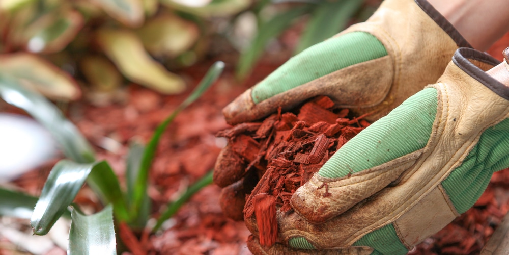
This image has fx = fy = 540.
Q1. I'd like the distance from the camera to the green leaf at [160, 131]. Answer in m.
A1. 0.461 metres

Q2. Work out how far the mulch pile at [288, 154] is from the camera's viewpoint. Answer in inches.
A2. 13.9 inches

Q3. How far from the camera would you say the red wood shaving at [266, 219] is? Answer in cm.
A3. 32.7 centimetres

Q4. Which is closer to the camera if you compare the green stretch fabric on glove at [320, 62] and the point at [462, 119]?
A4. the point at [462, 119]

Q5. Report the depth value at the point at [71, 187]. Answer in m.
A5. 0.355 metres

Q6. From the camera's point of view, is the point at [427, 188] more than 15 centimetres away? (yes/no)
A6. yes

